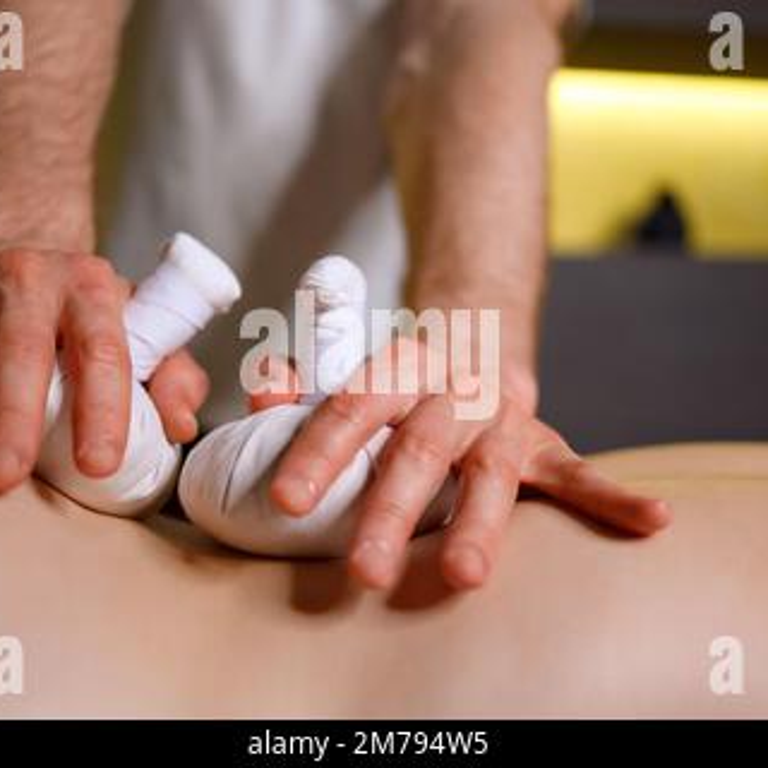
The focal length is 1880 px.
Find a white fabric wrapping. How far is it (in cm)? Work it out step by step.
Pixel: (272, 430)
Opposite edges: (250, 550), (361, 272)
Size in the image = √((361 - 250)² + (550 - 272)²) = 299 px
True size ≈ 13.5 cm
Depth = focal length × true size / size in the image = 1880 × 13.5 / 299 = 84.9 cm
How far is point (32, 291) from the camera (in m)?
0.91
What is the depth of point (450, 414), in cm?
89.3
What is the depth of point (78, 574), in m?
0.81
